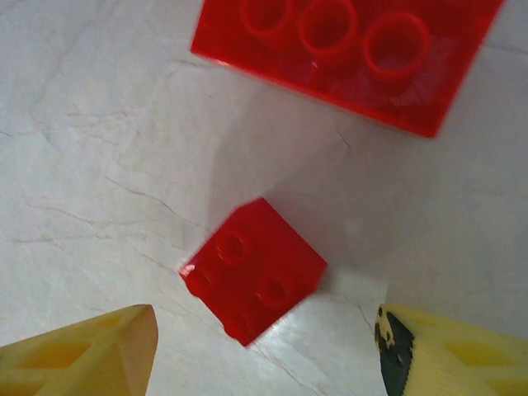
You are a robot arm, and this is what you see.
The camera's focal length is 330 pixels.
| end effector tip to the red lego at 256,268 distance | 1.6 centimetres. |
